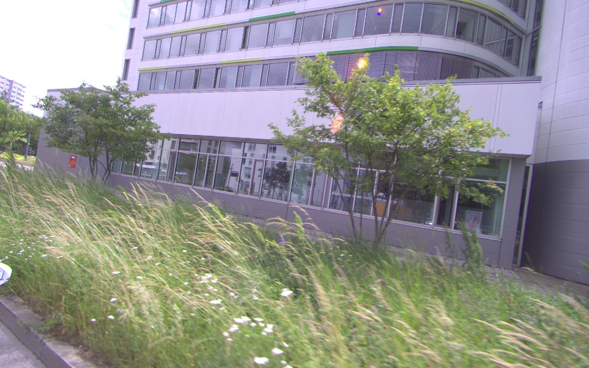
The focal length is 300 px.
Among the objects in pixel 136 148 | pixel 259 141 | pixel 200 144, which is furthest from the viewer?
pixel 200 144

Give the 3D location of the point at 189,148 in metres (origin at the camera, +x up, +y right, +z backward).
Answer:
(2.51, -6.35, -18.09)

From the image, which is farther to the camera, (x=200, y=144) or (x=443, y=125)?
(x=200, y=144)

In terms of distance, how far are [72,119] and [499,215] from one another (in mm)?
13305

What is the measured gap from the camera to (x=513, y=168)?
9.97m

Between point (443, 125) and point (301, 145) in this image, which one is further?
point (301, 145)

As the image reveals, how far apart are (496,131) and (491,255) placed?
7.32m

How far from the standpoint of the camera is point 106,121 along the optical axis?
8.60 m

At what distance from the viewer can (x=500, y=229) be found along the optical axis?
990 cm

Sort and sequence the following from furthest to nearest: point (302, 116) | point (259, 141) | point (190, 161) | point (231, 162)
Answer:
point (190, 161), point (231, 162), point (259, 141), point (302, 116)

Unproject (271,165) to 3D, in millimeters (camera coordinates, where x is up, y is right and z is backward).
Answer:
(1467, -1433, -17500)

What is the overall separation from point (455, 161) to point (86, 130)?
32.7 feet

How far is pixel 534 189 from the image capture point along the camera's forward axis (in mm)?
11090

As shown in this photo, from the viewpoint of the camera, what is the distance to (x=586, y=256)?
9.28 m

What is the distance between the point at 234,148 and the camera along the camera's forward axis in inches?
655

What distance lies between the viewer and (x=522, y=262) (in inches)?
439

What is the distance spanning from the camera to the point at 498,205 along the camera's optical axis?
1040 cm

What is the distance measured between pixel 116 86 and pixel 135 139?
171 cm

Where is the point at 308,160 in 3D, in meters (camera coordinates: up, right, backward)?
(0.52, 0.22, -5.22)

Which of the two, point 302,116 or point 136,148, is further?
point 136,148

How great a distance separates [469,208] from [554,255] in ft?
9.72

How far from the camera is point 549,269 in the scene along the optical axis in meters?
10.1

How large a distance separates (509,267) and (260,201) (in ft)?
32.5
